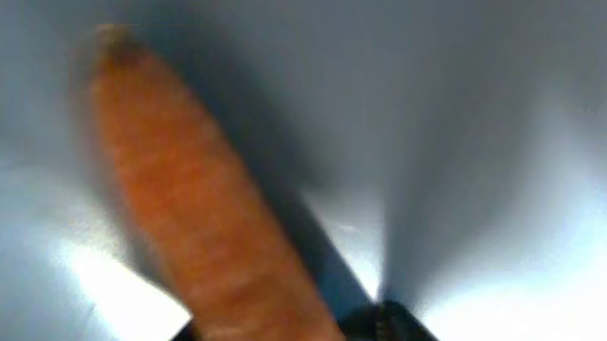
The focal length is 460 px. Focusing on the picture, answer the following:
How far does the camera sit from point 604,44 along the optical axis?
6.9cm

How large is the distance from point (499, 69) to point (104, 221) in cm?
7.0

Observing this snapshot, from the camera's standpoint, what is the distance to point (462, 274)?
92 mm

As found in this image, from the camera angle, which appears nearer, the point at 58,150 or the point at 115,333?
the point at 58,150

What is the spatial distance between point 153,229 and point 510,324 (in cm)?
7.8

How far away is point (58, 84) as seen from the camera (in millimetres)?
67

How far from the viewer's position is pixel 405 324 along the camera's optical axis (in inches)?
3.12

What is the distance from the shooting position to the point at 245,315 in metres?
0.075

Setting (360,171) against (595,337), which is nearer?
(360,171)

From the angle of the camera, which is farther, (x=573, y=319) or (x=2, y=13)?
(x=573, y=319)

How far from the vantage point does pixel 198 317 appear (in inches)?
2.96

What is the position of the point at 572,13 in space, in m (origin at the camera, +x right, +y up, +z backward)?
(0.040, 0.023, -0.067)

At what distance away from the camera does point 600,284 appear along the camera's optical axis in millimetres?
95

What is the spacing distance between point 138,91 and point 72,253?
0.036 m

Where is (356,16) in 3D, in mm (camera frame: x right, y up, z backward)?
(8, 22, -65)

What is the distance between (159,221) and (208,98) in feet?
0.069

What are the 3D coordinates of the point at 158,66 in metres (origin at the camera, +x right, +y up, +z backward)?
(-0.021, 0.015, -0.066)

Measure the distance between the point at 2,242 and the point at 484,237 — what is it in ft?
0.297

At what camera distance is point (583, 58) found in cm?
7.0

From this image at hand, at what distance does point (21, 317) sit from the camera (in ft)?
0.302
